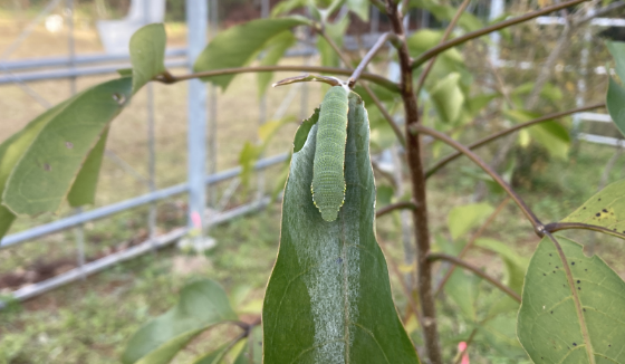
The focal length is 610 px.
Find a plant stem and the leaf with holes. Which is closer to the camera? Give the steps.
Plant stem: at (270, 69), depth ≈ 22.4 cm
Leaf with holes: at (241, 46), depth ≈ 25.8 cm
Compare the depths: 22.4 < 25.8
Answer: plant stem
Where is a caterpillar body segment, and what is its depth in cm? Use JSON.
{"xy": [330, 154], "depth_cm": 16.5}
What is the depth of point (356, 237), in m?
0.164
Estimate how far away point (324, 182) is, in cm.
16.0
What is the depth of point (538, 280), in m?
0.176
